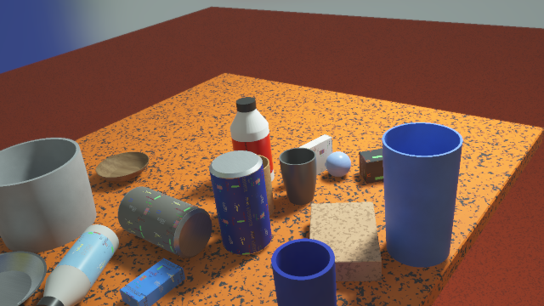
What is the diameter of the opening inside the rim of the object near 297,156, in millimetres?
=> around 49 millimeters
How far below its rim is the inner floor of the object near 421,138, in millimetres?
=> around 148 millimeters
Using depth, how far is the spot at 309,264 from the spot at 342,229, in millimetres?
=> around 105 millimeters
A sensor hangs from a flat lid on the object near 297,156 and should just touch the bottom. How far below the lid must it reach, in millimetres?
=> around 69 millimeters
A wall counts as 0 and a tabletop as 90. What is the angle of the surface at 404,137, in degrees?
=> around 2°
